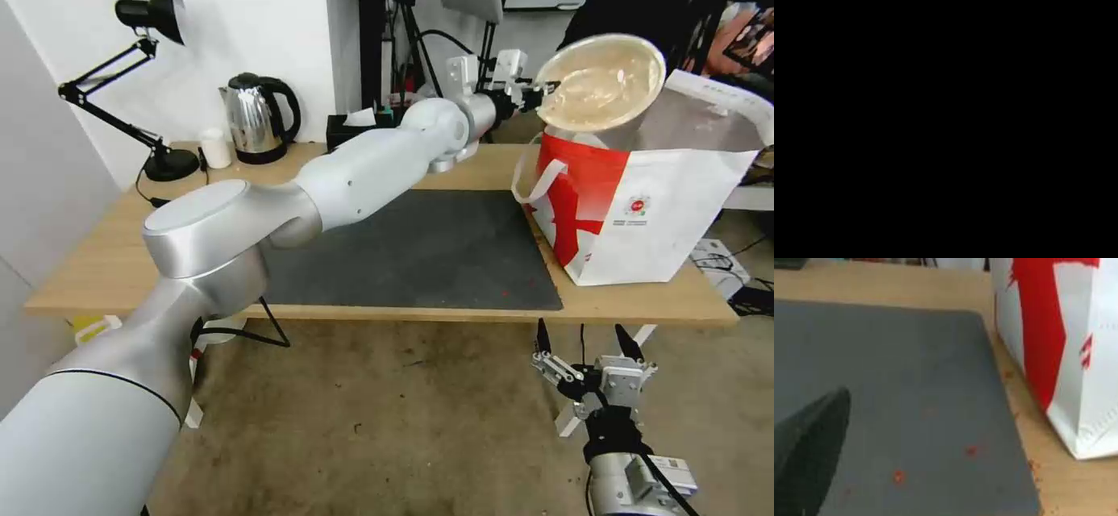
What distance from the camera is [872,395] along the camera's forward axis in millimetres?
408

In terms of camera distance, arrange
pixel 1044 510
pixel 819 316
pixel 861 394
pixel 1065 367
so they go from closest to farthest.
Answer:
1. pixel 1044 510
2. pixel 1065 367
3. pixel 861 394
4. pixel 819 316

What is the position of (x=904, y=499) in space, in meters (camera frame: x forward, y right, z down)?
(0.289, -0.030, 0.062)

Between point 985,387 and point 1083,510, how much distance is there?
175 millimetres

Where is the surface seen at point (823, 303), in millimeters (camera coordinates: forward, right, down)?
(630, -190, -97)

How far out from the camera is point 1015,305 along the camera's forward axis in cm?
37.4

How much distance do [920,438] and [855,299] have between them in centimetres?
36.5

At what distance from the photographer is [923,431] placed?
361mm

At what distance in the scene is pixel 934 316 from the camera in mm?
622

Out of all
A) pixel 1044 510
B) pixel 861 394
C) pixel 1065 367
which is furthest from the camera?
pixel 861 394

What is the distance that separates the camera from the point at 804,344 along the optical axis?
503 mm

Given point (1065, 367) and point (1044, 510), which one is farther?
point (1065, 367)

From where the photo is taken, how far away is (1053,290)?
0.324 meters

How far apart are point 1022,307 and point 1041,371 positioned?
0.160 feet

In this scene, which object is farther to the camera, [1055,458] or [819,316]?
[819,316]

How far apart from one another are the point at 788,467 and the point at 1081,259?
0.270 metres

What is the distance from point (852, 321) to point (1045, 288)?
1.084ft

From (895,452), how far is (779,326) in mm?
292

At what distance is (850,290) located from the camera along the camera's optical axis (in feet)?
2.294

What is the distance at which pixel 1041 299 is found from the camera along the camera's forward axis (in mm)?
337

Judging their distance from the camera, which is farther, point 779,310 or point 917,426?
point 779,310

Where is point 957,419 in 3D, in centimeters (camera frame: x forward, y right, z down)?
(37.9, 1.2, 2.4)

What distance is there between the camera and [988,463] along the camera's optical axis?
0.325m
